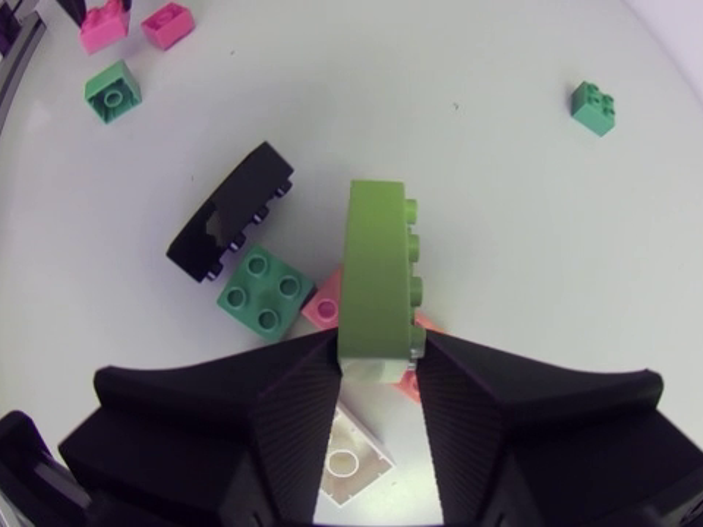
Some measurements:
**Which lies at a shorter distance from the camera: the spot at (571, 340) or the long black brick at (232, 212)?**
long black brick at (232, 212)

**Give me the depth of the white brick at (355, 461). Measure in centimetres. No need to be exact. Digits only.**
12

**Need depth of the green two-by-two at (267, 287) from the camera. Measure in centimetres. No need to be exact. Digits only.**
13

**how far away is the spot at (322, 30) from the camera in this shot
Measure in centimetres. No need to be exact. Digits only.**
19

